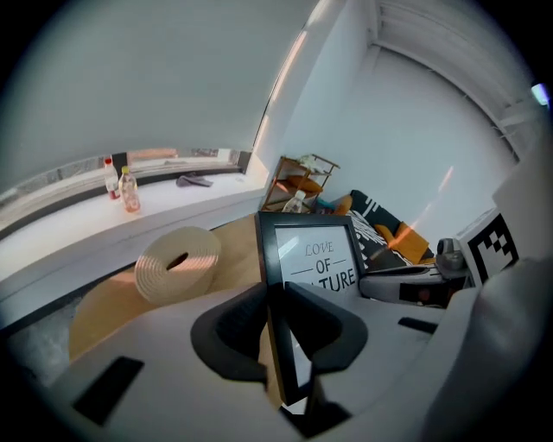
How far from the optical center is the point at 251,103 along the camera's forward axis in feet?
2.564

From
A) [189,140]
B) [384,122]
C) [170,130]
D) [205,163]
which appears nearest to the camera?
[170,130]

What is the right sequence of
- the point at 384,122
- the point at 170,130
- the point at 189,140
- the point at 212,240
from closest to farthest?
the point at 212,240, the point at 170,130, the point at 189,140, the point at 384,122

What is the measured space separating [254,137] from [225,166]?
0.384 m

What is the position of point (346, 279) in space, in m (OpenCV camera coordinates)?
(0.081, 0.071, 0.136)

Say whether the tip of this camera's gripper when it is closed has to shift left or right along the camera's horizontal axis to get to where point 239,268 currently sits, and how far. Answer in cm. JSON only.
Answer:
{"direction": "left", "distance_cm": 13.5}

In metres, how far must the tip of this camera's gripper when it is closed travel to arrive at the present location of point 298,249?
0.031

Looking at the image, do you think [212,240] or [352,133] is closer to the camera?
[212,240]

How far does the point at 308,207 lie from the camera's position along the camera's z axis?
1958 millimetres

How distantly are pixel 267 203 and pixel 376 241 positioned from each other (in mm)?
1349

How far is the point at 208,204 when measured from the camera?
0.793 m

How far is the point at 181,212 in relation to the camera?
661mm

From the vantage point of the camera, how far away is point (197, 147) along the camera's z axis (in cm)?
71.7

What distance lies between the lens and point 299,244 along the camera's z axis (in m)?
0.126

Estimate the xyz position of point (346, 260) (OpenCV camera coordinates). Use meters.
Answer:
(0.082, 0.049, 0.143)

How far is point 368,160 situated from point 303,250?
2.118m

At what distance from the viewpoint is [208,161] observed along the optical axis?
1.099 metres

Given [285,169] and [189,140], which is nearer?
[189,140]

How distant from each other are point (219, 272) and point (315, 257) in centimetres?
35.9

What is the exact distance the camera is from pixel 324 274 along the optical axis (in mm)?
128

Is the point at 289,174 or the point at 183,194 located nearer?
the point at 183,194

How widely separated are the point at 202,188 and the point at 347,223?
94.1cm

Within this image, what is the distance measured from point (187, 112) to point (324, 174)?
4.100ft

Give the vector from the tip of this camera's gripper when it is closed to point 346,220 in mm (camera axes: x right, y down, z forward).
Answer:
(83, -52, 49)

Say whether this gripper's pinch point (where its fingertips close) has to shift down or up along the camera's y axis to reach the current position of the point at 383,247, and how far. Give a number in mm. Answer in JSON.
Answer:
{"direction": "down", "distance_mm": 276}

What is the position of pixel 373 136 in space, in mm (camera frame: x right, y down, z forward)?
(1356, -1173, 1412)

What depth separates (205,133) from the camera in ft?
2.283
